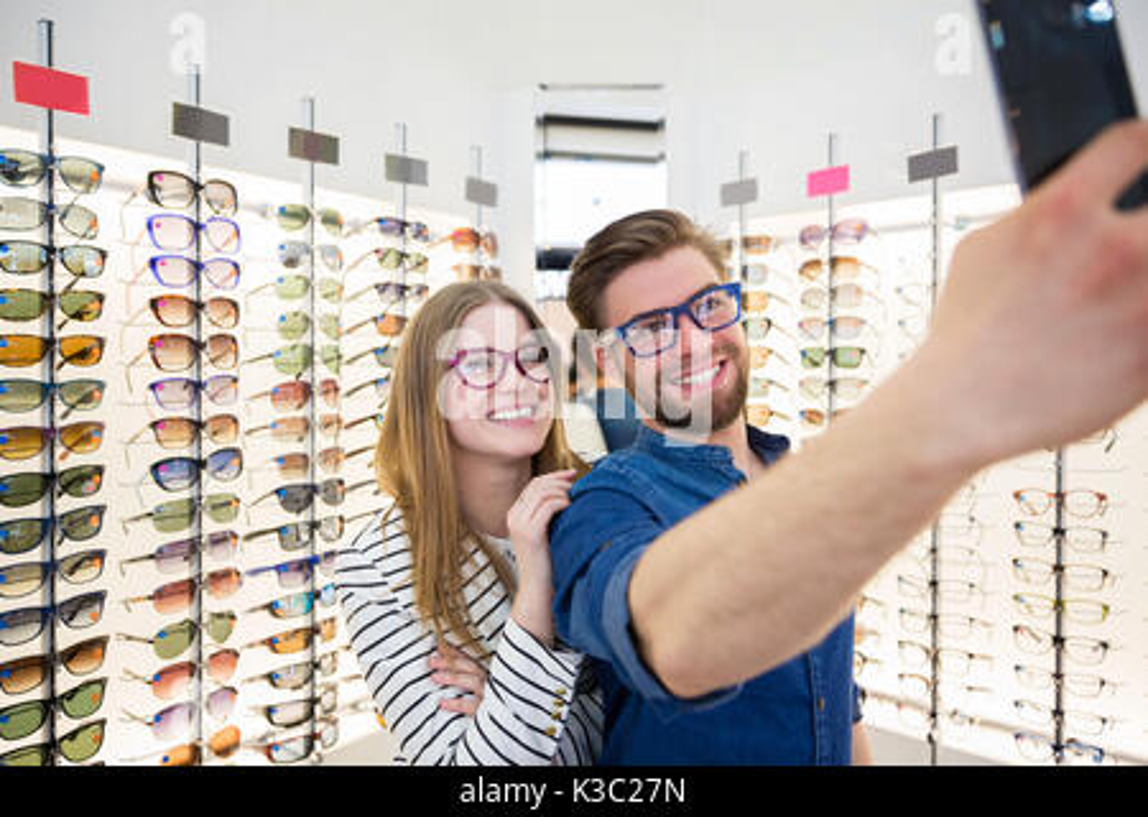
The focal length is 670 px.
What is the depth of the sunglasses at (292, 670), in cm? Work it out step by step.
Edges: (245, 681), (338, 657)
Real size ≈ 37.4 cm
Apparent size = √((338 - 245)² + (681 - 657)²) = 96 px
Depth = focal length × real size / apparent size = 670 × 37.4 / 96 = 261.0 cm
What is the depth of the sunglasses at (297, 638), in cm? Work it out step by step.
Edges: (247, 646), (336, 621)
Real size ≈ 37.0 cm
Apparent size = √((336 - 247)² + (646 - 621)²) = 92 px
Depth = focal length × real size / apparent size = 670 × 37.0 / 92 = 269.5 cm
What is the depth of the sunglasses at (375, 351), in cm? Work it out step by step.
Edges: (344, 358), (393, 358)
Real size ≈ 22.1 cm
Apparent size = 393 - 344 = 49 px
Depth = focal length × real size / apparent size = 670 × 22.1 / 49 = 302.2 cm
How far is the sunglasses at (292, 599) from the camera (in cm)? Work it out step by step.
Edges: (249, 610), (334, 592)
Real size ≈ 35.3 cm
Apparent size = √((334 - 249)² + (610 - 592)²) = 87 px
Depth = focal length × real size / apparent size = 670 × 35.3 / 87 = 271.9 cm
